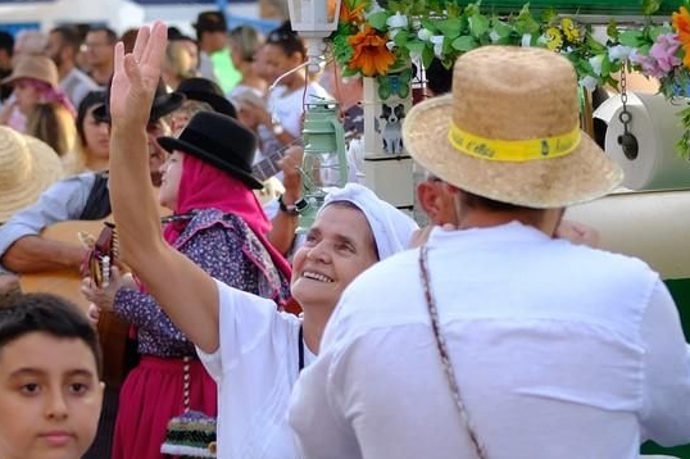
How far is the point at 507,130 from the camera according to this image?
10.1 feet

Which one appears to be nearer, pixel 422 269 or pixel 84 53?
pixel 422 269

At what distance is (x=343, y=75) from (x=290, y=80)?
5.34 m

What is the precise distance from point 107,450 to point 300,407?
11.9 feet

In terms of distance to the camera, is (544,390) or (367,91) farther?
(367,91)

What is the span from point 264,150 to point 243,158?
13.3 ft

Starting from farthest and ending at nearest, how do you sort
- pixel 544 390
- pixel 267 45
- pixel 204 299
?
pixel 267 45
pixel 204 299
pixel 544 390

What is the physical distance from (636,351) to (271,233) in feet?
14.8

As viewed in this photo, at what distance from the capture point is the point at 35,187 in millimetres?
8551

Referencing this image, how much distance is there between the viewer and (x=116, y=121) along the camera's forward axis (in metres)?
3.91

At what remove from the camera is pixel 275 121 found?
1044cm

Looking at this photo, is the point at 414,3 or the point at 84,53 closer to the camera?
the point at 414,3

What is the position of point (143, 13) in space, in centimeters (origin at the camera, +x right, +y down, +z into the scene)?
(-278, -297, 2362)

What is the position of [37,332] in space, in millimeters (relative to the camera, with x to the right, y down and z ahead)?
(-613, 206, 3434)

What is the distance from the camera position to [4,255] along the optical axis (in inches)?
300

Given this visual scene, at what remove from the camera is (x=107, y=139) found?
26.6 ft

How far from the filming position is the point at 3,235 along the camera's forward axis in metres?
7.58

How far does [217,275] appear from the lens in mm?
5875

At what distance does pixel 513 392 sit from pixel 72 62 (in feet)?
43.5

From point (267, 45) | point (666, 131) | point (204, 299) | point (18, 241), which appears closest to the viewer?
point (204, 299)

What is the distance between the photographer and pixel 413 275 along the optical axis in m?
3.05

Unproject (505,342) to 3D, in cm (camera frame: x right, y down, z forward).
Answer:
(28, 20, 297)

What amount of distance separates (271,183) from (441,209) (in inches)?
193
